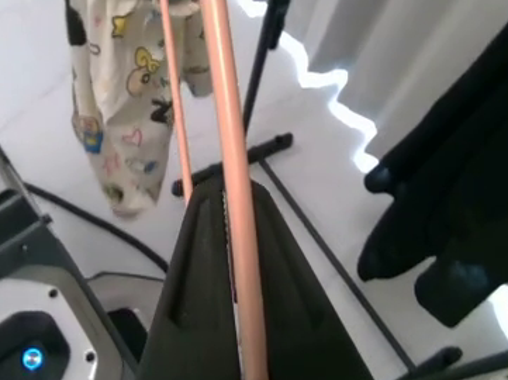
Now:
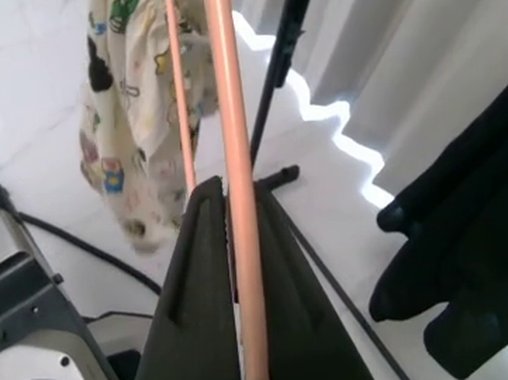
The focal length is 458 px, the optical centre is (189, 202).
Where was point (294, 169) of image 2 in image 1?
[288, 137]
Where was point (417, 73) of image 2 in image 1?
[412, 38]
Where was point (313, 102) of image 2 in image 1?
[311, 69]
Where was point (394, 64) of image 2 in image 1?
[390, 29]
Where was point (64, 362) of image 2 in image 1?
[52, 294]
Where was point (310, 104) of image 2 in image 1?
[308, 72]
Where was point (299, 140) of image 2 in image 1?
[294, 107]
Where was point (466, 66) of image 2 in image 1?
[461, 30]
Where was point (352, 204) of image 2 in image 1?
[344, 172]
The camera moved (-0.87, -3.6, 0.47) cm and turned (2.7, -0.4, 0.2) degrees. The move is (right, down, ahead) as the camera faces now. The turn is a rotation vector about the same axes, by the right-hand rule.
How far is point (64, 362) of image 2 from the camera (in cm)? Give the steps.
In image 1: (52, 294)
Lens distortion: small
Without the rotation = (52, 294) rotated by (-2.7, 0.4, -0.2) degrees = (54, 317)
Disparity in y = 317 - 362 = -45 px
Pixels from centre = 317 - 202 = 115 px
Depth = (focal length * move down - pixels from centre * move ahead) / disparity = (458 * (-3.6) - 115 * 0.47) / (-45) = (-1648.8 - 54.05) / (-45) = -1702.85 / (-45) = 37.8 cm
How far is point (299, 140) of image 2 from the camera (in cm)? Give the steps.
In image 1: (294, 107)
Lens distortion: small
Without the rotation = (294, 107) rotated by (-2.7, 0.4, -0.2) degrees = (296, 129)
Disparity in y = 129 - 140 = -11 px
Pixels from centre = 129 - 202 = -73 px
Depth = (focal length * move down - pixels from centre * move ahead) / disparity = (458 * (-3.6) - (-73) * 0.47) / (-11) = (-1648.8 - (-34.31)) / (-11) = -1614.49 / (-11) = 146.8 cm
